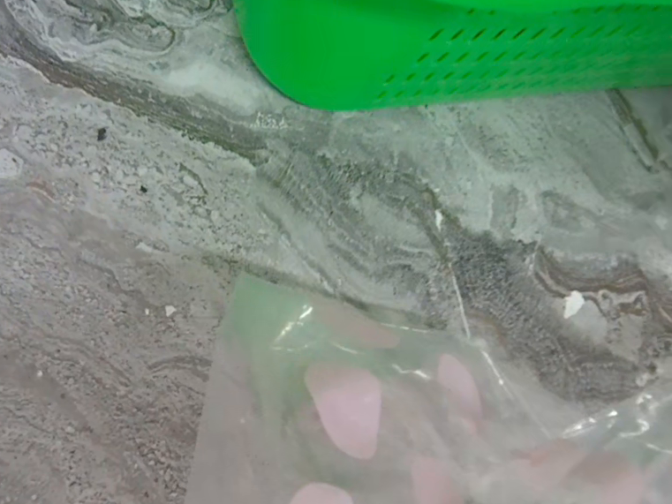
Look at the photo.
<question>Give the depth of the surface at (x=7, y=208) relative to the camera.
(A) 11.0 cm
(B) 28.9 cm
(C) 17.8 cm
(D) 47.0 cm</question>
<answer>C</answer>
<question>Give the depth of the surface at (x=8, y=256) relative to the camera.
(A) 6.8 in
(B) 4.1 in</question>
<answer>A</answer>
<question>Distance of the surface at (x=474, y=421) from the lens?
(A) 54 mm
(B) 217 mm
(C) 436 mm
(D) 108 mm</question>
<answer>B</answer>
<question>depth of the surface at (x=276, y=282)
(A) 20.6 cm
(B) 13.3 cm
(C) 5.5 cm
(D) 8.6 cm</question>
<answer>A</answer>
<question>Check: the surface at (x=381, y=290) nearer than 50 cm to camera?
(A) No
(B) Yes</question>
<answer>B</answer>
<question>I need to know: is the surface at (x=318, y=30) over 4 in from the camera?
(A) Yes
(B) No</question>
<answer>A</answer>
